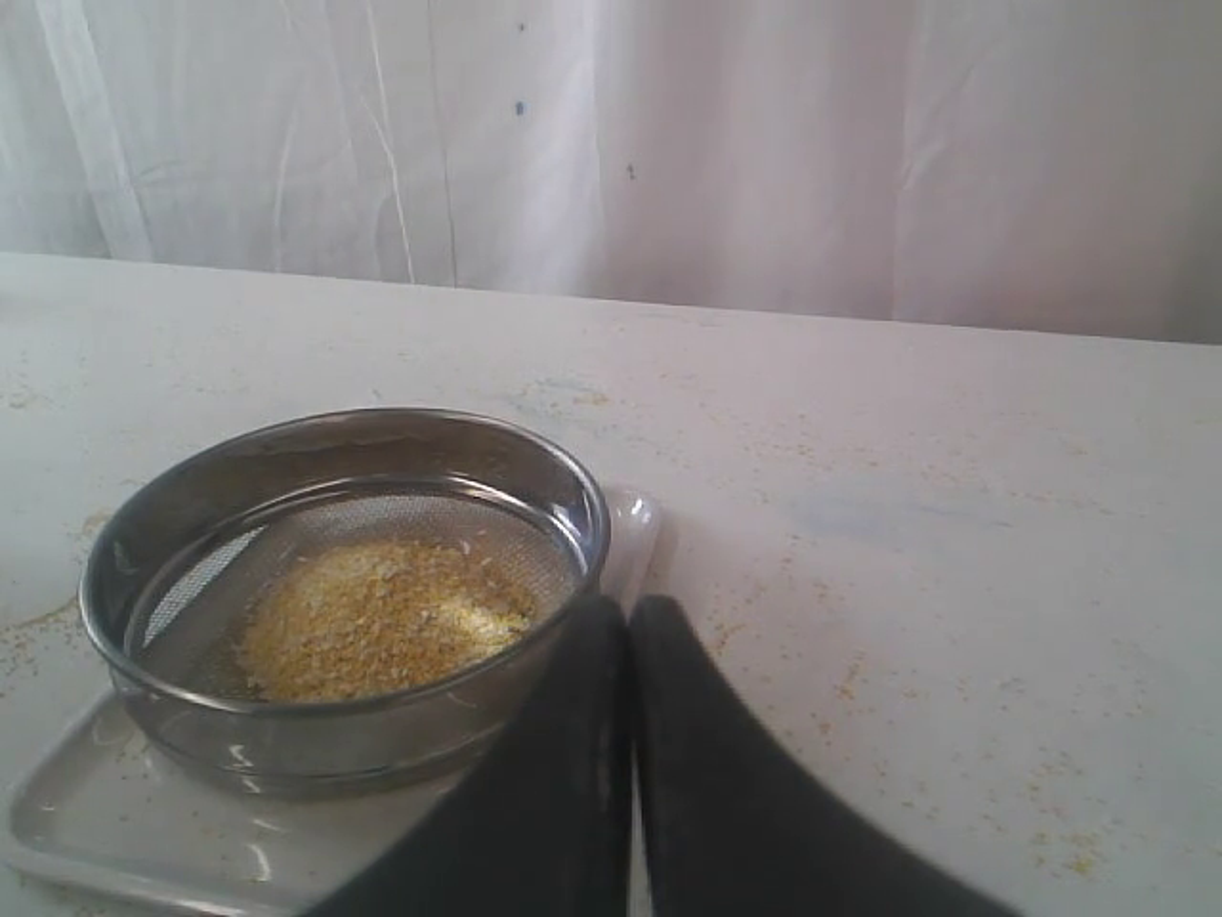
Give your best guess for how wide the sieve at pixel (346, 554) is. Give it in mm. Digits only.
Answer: 186
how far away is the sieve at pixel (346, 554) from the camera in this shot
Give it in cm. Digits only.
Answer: 43.7
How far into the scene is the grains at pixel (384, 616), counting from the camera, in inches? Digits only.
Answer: 15.1
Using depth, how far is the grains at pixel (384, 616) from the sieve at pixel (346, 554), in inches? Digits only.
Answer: 2.5
